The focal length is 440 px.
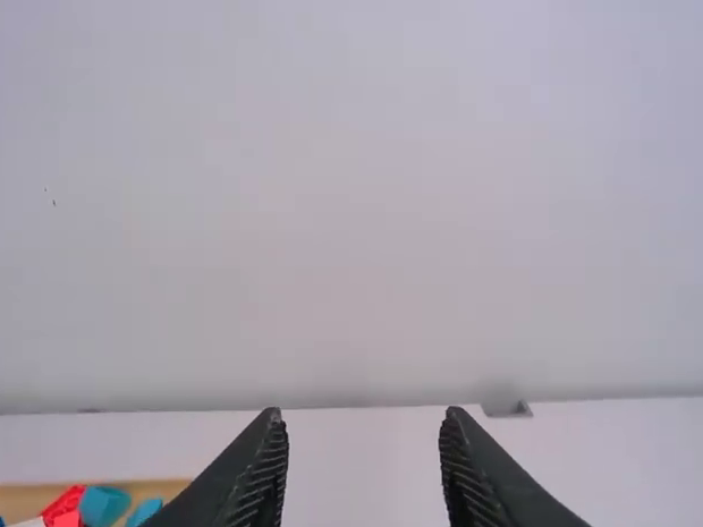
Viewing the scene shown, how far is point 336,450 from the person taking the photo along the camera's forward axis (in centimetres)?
52.2

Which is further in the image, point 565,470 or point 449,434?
point 565,470

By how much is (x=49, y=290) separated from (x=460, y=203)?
1.696 ft

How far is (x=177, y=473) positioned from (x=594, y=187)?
1.954 feet

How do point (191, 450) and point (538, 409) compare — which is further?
point (538, 409)

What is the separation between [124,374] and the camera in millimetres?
592

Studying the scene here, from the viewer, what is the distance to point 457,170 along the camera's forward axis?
526 millimetres

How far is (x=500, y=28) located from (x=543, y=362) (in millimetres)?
438

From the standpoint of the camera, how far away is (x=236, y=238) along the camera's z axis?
0.538m

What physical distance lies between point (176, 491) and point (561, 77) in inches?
24.40

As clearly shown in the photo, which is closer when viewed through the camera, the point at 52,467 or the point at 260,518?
the point at 260,518

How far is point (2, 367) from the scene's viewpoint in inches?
22.71

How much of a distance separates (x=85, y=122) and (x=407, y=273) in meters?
0.407

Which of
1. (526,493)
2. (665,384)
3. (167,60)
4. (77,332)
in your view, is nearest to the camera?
(526,493)

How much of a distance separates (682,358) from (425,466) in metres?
0.438

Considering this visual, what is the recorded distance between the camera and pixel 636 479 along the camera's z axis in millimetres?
480

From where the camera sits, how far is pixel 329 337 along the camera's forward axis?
59.0 cm

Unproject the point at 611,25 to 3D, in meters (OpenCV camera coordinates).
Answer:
(0.286, -0.261, 0.480)

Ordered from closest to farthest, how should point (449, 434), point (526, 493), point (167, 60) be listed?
point (526, 493) → point (449, 434) → point (167, 60)

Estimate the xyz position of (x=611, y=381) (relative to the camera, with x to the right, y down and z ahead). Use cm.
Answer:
(38.8, 17.6, 64.5)

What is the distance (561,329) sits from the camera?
608 mm

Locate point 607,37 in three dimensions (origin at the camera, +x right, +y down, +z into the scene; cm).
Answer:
(28.3, -25.0, 48.4)

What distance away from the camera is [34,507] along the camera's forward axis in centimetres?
44.8
